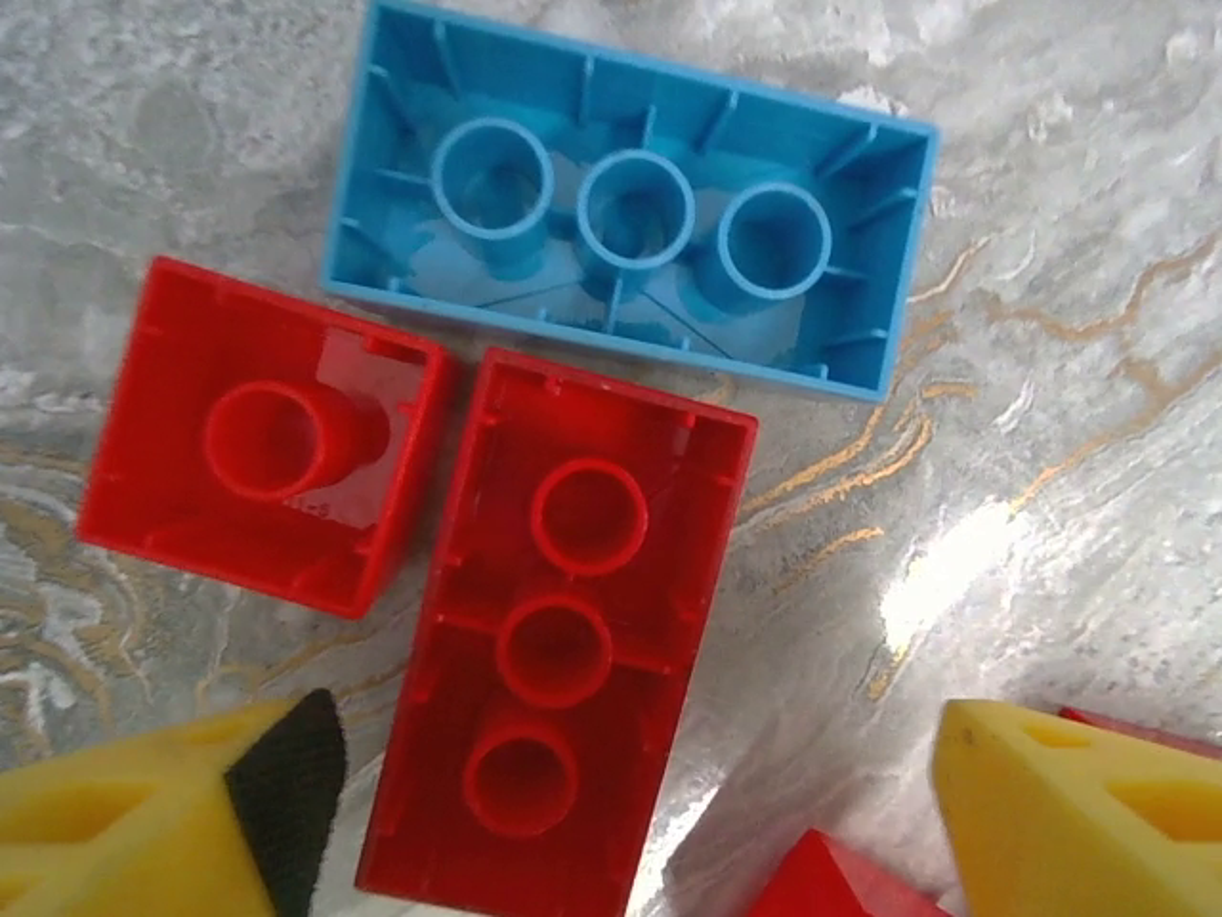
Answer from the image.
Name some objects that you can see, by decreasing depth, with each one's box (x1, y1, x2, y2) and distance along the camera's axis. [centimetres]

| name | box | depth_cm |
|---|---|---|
| blue toy brick | [323, 0, 938, 401] | 9.8 |
| red toy brick | [76, 258, 451, 617] | 9.0 |
| red toy brick | [357, 350, 756, 917] | 8.7 |

